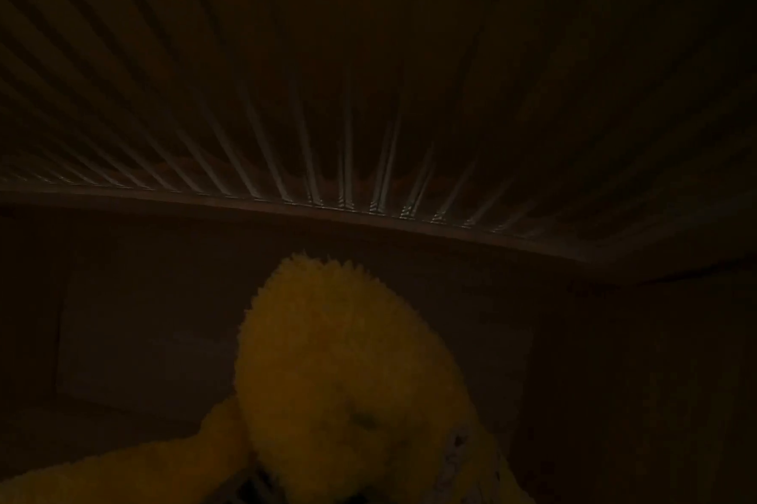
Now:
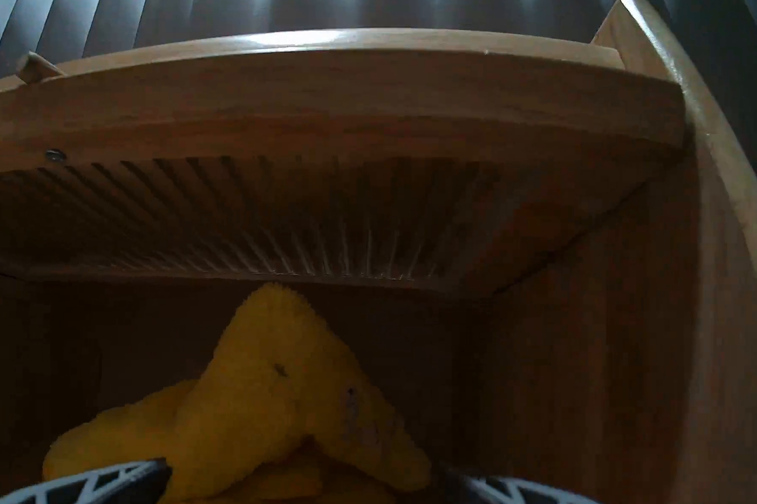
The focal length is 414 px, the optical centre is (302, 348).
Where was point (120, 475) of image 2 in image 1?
on the gripper
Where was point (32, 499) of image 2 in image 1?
on the gripper
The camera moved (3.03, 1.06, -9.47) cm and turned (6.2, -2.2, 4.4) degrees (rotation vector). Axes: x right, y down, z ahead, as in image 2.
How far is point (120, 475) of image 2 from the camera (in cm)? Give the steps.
In image 1: it moves with the camera, so can't triangulate
Depth by eye ≈ 9.1 cm
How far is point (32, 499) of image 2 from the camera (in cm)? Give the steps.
In image 1: it moves with the camera, so can't triangulate
Depth by eye ≈ 7.5 cm
